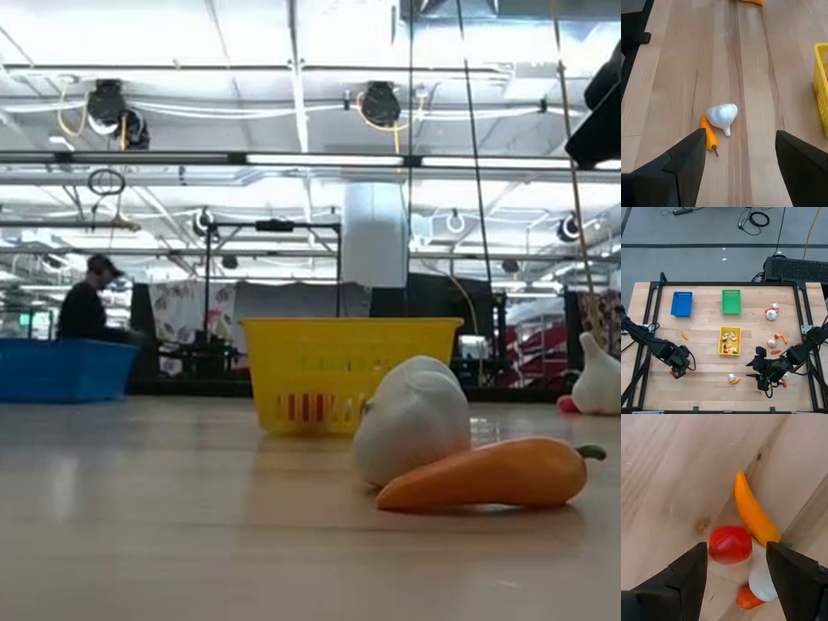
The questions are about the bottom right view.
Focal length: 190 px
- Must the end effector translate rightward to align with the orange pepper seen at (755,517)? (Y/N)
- Y
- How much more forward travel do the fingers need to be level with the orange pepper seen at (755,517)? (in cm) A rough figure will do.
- 1 cm
